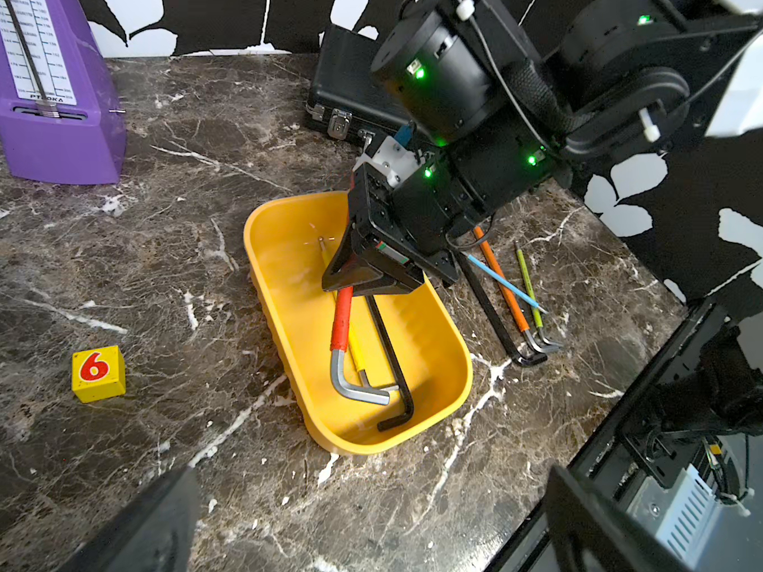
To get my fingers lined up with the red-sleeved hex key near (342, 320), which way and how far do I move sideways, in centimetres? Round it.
Estimate: 3 centimeters left.
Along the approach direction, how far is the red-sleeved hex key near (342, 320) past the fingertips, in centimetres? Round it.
19 centimeters in the pointing direction.
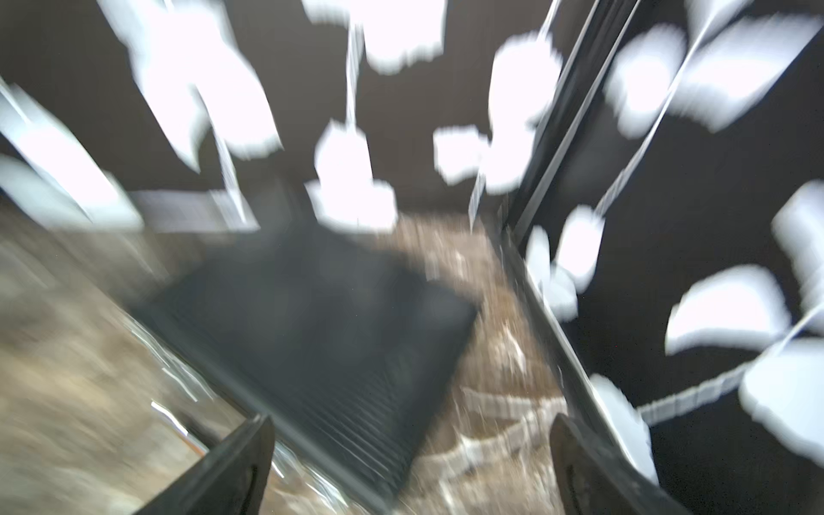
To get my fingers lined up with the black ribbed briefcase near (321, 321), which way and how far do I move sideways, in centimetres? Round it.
Estimate: 7 centimeters left.
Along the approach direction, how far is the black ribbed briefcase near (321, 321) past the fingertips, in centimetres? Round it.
13 centimeters in the pointing direction.
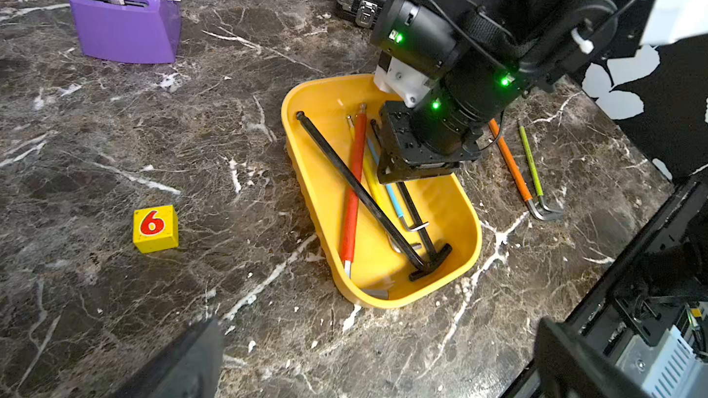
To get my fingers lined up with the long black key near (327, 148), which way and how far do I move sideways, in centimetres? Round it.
Estimate: 6 centimeters left.
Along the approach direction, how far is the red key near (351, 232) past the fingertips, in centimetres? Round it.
21 centimeters in the pointing direction.
